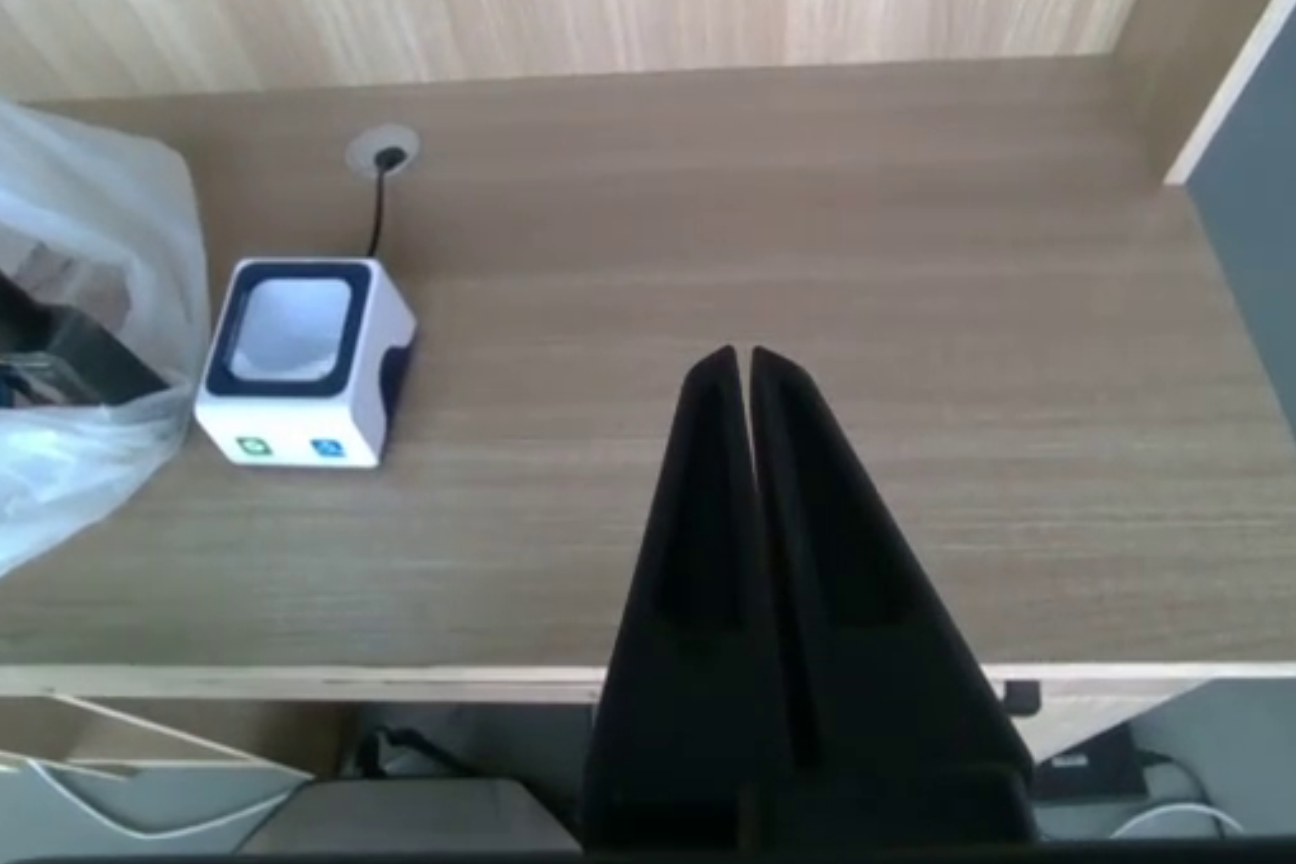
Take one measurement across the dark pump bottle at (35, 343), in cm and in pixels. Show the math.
Physical span: about 4.0 cm
Edges: (20, 374), (55, 306)
Span in pixels = sqrt((55 - 20)^2 + (374 - 306)^2) = 76 px
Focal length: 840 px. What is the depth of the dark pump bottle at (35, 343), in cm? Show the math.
Distance = focal length * physical span / span in pixels = 840 * 4.0 / 76 = 44.2 cm
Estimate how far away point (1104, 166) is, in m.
0.600
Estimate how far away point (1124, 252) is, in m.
0.560
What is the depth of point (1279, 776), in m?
1.072
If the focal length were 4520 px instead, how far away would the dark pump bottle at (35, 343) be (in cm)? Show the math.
Distance = focal length * physical span / span in pixels = 4520 * 4.0 / 76 = 237.9 cm
